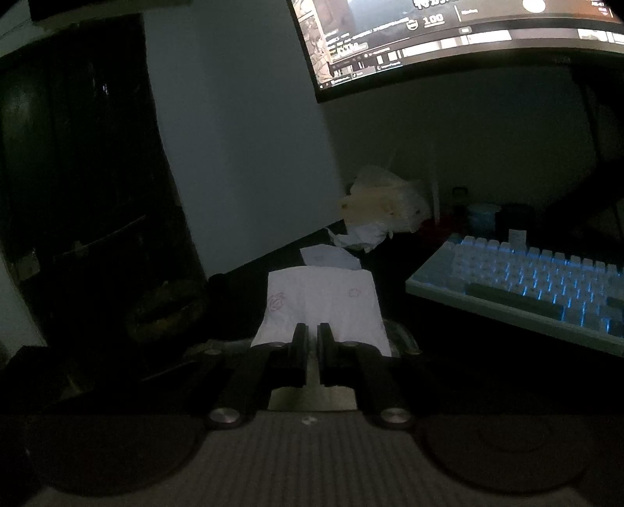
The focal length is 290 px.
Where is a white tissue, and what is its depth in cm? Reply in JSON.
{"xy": [328, 256], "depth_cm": 47.2}
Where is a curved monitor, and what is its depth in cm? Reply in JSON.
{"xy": [358, 45], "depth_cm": 31.8}
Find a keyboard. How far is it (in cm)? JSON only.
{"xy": [471, 270], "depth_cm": 33.7}
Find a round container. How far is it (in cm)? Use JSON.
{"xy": [482, 215], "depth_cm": 44.1}
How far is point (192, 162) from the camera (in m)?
1.226
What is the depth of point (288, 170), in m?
1.068
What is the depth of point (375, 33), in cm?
29.0
